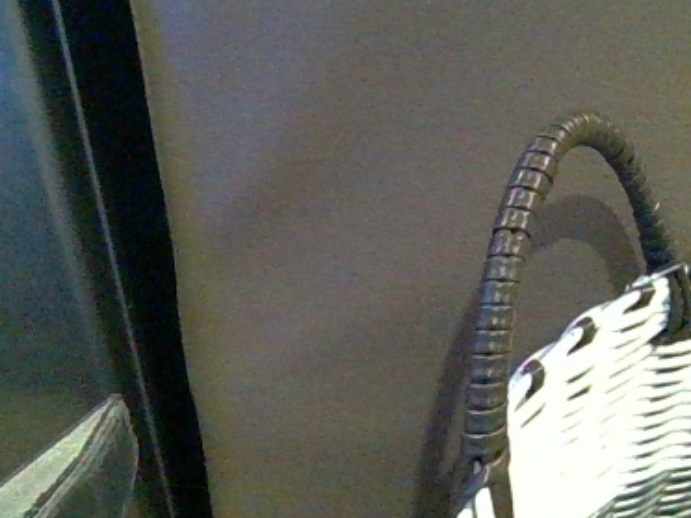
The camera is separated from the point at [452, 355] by 34.3 centimeters.
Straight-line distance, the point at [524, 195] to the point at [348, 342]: 16.3 centimeters.
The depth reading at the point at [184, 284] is 34.5 centimeters.
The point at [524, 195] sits 20.1 centimeters from the camera.
